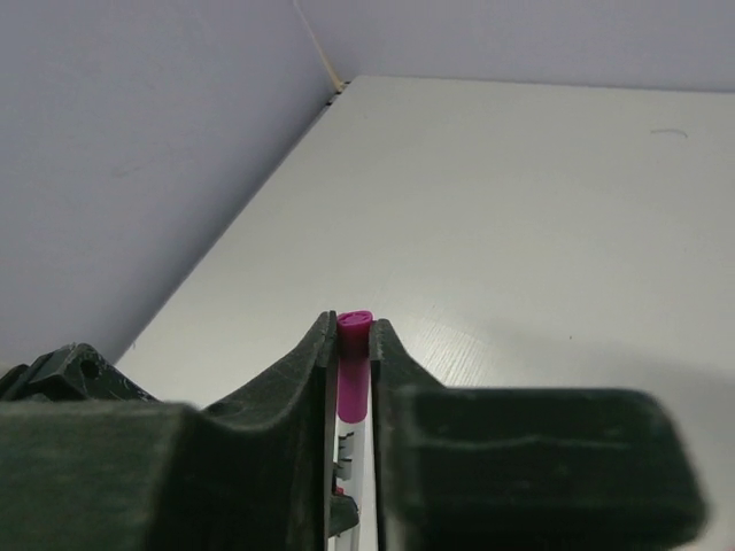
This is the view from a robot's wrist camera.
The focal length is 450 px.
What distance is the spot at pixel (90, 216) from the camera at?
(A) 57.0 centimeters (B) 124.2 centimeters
(A)
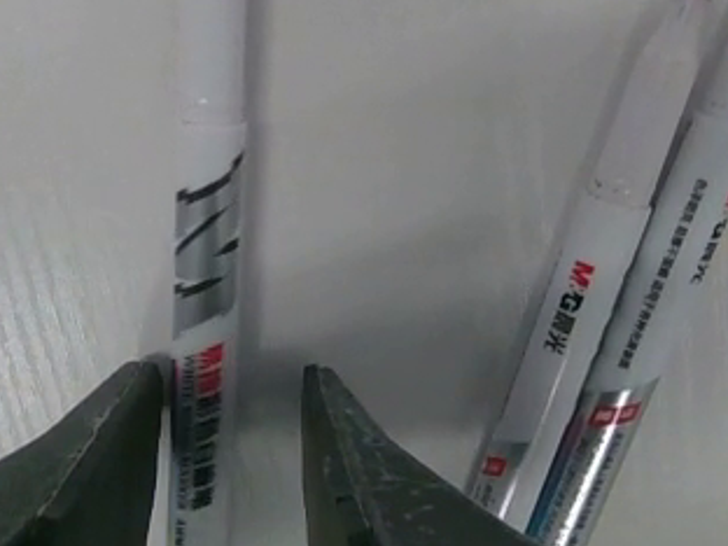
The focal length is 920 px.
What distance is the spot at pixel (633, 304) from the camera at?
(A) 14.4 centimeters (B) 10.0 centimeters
(A)
